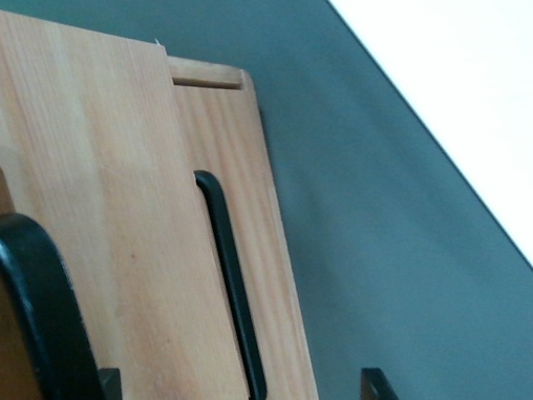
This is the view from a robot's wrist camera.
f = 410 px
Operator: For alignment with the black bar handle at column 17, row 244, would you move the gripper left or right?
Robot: Left.
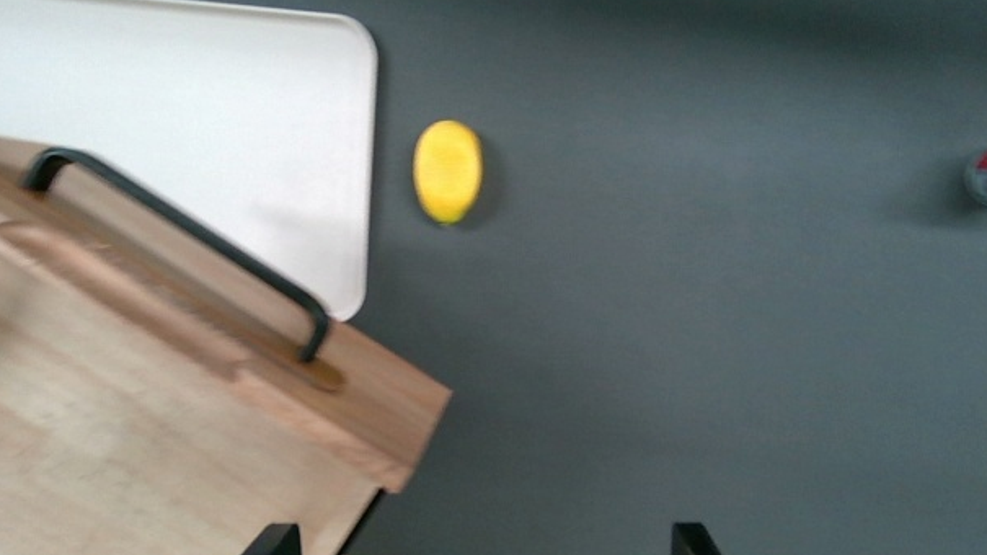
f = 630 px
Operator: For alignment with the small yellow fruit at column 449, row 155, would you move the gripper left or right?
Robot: Left.
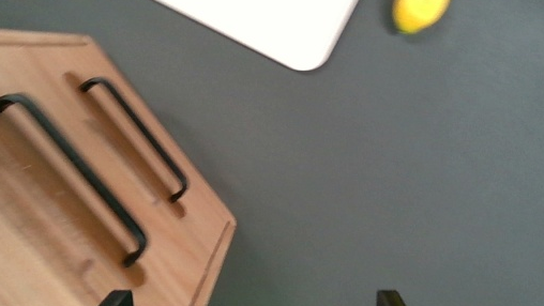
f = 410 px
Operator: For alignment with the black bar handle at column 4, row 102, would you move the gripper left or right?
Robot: Left.
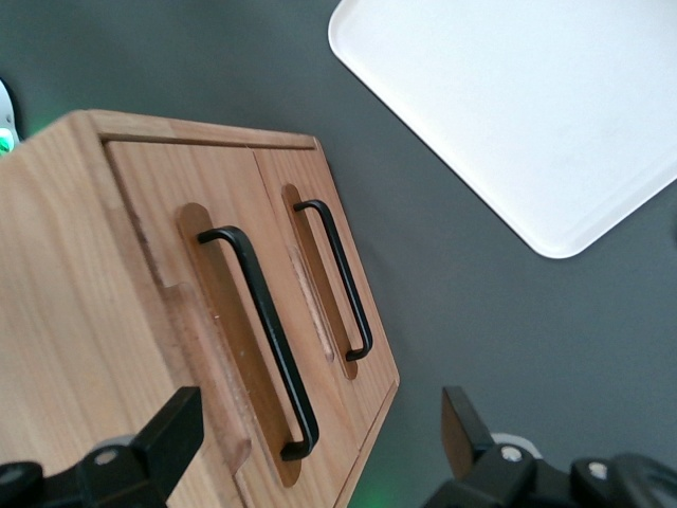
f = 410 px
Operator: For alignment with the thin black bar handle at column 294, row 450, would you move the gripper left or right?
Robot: Left.
